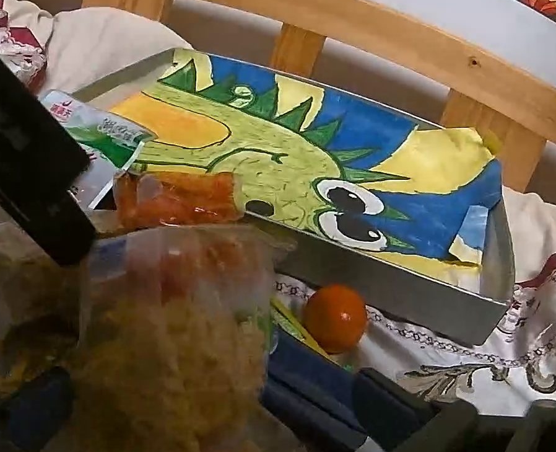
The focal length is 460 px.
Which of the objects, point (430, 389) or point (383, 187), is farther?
point (383, 187)

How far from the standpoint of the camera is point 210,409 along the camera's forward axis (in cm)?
12.0

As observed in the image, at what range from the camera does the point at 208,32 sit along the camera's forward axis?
1.605 ft

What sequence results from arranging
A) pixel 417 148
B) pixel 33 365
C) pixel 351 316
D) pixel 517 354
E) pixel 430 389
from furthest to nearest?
1. pixel 417 148
2. pixel 517 354
3. pixel 351 316
4. pixel 430 389
5. pixel 33 365

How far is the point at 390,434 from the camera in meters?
0.104

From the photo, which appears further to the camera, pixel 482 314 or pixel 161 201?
pixel 482 314

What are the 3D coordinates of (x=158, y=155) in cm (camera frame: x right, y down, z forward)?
(-9.3, -5.6, 35.2)

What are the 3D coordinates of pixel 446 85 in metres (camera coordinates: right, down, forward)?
(0.173, -0.143, 0.434)

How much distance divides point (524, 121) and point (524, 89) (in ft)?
0.109

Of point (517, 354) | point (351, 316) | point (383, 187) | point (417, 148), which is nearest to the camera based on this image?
point (351, 316)

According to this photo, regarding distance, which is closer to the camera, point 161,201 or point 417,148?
point 161,201

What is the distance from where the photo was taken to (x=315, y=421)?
0.547 ft

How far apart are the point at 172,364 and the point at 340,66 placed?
1.353 ft

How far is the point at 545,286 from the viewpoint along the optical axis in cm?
27.6

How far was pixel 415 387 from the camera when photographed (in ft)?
0.651

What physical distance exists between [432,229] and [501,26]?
298 millimetres

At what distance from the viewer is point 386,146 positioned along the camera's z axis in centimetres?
43.6

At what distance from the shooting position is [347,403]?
0.570 feet

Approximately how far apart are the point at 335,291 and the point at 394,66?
313 mm

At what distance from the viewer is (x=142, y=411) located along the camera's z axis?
115 millimetres

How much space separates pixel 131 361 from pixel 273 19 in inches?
16.79

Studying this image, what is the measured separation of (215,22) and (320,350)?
0.402 meters

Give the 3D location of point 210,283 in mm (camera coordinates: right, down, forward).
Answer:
(-20, 17, 139)
